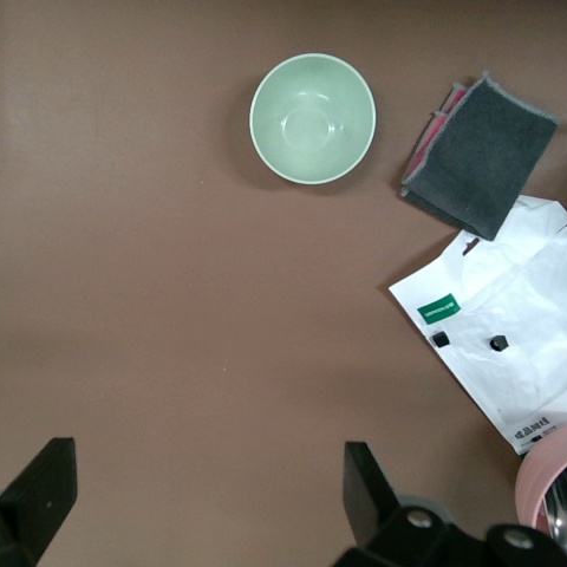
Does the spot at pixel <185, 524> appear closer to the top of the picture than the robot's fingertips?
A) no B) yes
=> A)
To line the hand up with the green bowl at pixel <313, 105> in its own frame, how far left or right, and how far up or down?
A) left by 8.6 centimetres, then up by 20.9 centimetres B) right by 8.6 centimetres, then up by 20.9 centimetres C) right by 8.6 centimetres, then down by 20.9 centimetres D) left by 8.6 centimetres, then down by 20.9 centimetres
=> B)
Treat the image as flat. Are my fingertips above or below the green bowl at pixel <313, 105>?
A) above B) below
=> B)
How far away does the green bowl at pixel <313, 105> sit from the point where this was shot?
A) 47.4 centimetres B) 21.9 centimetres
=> A)
